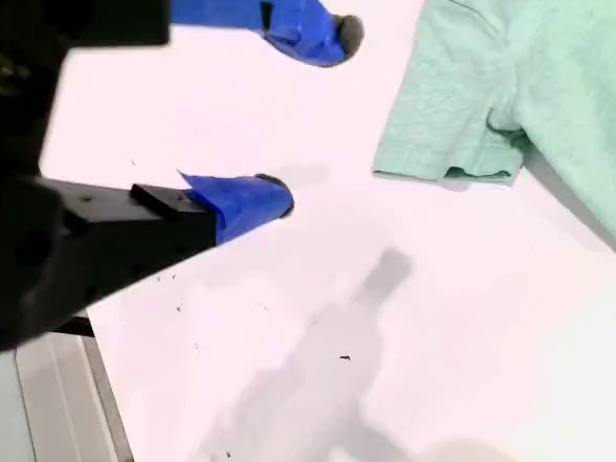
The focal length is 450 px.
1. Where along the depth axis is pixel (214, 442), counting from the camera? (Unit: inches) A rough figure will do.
10in.
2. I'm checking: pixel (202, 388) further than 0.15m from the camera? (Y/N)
Y.
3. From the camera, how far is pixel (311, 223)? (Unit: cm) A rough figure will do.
23cm.
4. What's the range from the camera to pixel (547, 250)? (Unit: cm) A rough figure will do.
16cm.
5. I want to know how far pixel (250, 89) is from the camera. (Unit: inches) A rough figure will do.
11in.
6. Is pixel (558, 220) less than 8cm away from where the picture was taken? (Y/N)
N.
